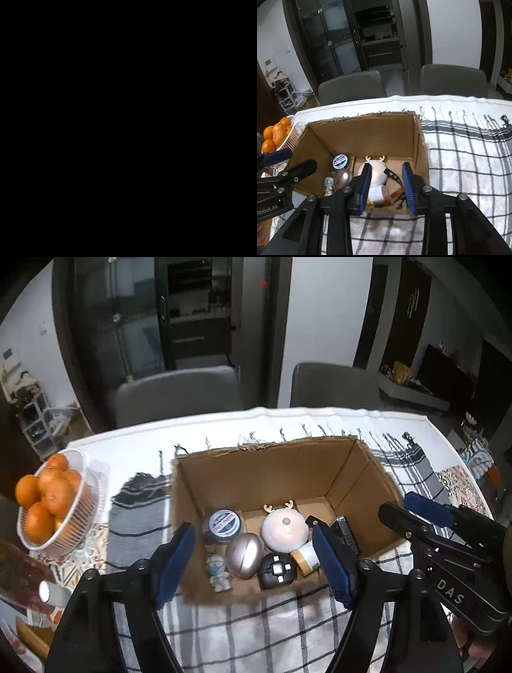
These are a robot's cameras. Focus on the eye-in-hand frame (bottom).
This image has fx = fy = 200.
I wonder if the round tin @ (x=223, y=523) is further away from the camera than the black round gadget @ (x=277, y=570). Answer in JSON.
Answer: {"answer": true}
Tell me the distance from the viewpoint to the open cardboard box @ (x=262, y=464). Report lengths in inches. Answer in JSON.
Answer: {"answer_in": 9}
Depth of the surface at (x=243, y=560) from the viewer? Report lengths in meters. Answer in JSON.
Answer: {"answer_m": 0.23}
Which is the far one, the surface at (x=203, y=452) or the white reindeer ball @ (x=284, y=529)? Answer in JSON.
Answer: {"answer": "white reindeer ball @ (x=284, y=529)"}
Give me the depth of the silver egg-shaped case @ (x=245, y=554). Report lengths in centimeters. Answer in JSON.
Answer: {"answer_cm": 24}
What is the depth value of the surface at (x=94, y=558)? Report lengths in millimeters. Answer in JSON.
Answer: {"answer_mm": 247}
